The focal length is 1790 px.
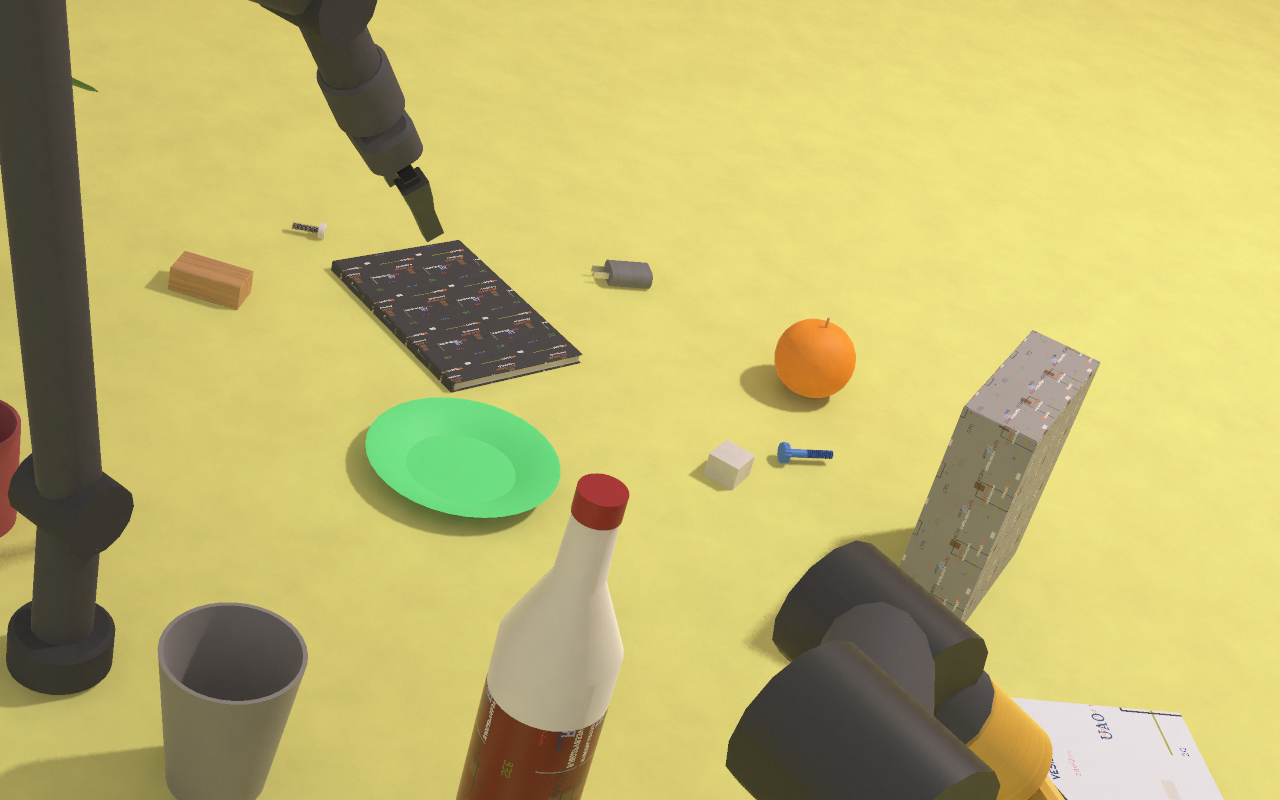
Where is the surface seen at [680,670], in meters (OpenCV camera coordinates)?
(0.030, 0.203, 1.345)

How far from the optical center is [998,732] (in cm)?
103.5

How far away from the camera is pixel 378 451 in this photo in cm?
145.7

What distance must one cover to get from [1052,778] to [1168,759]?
4.37 inches

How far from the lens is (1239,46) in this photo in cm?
291.0

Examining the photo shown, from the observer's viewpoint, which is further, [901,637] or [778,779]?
[901,637]

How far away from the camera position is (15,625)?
3.860ft

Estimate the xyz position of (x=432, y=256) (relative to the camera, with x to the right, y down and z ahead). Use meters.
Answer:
(-0.202, -0.140, 1.742)

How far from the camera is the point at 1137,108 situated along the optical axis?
256.3 cm

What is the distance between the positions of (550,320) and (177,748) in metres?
0.71

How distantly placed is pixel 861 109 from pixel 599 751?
127.7 cm

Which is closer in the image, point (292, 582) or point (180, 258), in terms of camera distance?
point (292, 582)

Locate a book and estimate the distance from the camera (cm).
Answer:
(455, 314), 166.5 cm

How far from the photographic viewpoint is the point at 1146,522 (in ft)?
5.46

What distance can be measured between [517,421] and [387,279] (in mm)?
243

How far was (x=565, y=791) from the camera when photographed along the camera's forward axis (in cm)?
108.5

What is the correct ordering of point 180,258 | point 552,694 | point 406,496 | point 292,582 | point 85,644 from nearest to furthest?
point 552,694 → point 85,644 → point 292,582 → point 406,496 → point 180,258

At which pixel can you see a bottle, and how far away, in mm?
(553, 665), 1025 mm

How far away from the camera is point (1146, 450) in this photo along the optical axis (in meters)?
1.77
